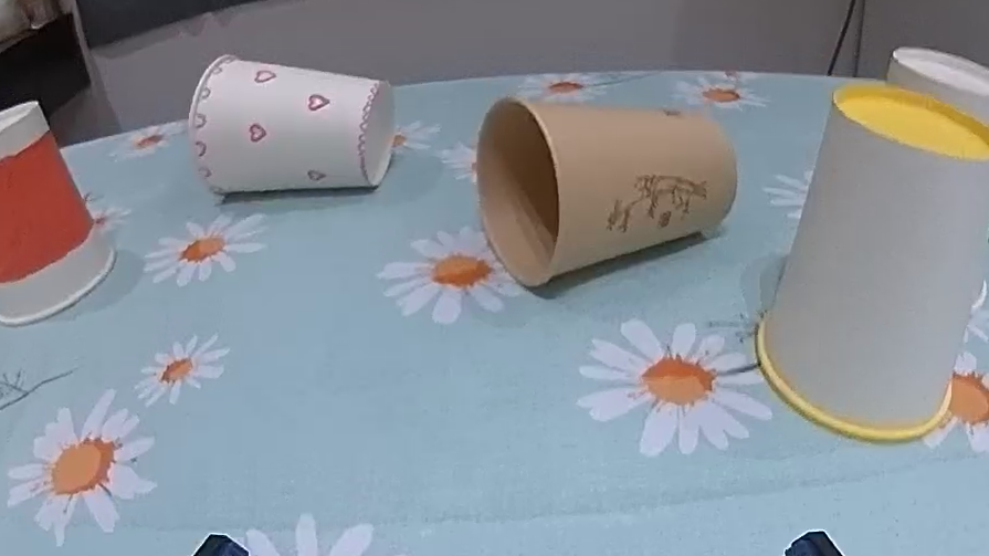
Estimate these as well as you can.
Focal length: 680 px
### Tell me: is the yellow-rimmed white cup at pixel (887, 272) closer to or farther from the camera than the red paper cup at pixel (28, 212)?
Closer.

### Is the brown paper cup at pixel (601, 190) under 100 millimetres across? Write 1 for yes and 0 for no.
1

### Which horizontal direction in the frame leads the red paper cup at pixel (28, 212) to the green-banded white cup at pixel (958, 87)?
Right.

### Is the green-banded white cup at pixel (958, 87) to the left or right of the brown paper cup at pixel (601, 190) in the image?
Right.

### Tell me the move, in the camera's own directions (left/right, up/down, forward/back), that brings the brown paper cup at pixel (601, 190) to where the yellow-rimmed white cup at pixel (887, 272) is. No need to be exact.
Right by 72 millimetres, down by 32 millimetres, back by 59 millimetres.

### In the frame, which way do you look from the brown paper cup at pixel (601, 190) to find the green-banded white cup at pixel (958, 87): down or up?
Up.

